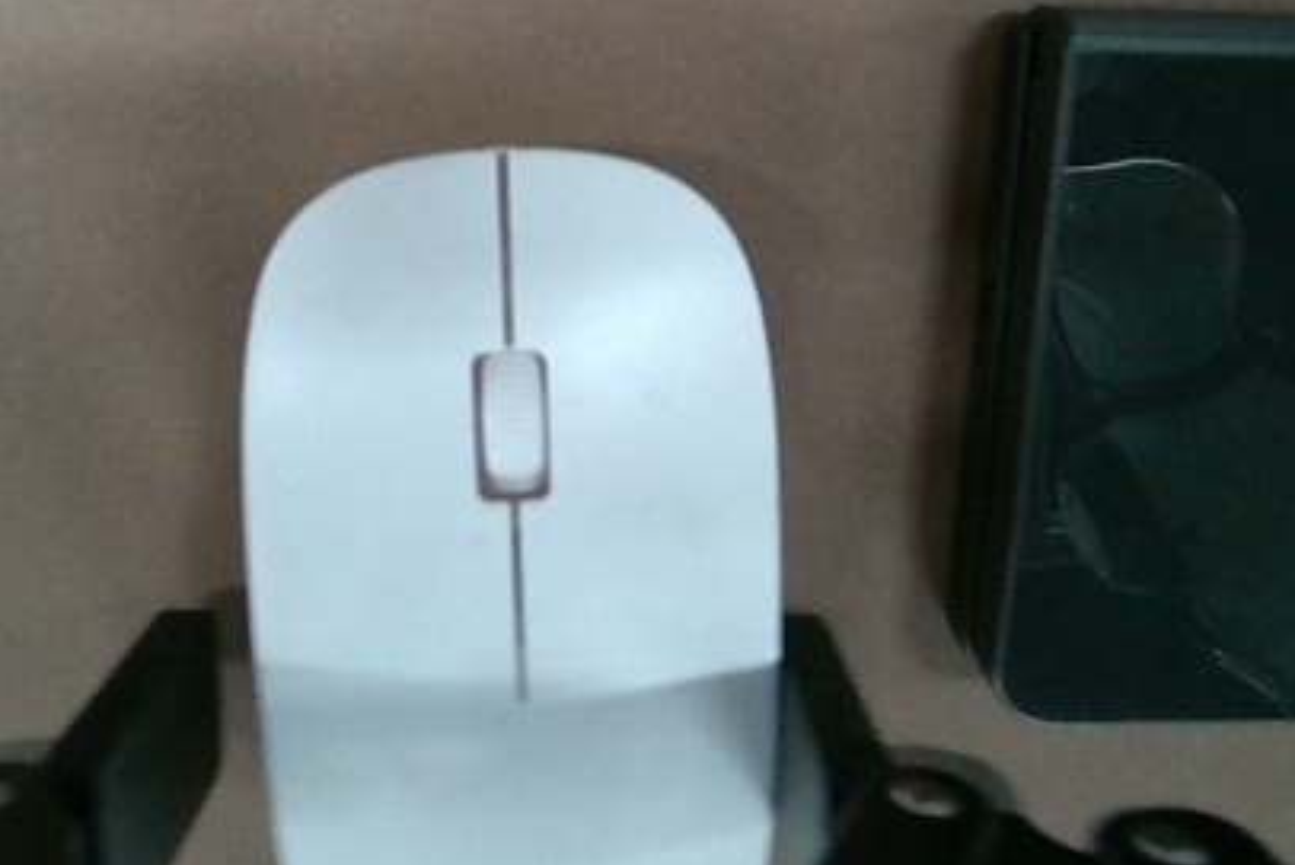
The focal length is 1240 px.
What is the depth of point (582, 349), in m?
0.12
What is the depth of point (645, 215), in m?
0.12
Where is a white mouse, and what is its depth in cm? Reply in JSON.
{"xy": [508, 499], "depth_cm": 12.6}
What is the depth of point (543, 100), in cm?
14.0
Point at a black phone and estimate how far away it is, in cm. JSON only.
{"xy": [1277, 365], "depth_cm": 13.7}
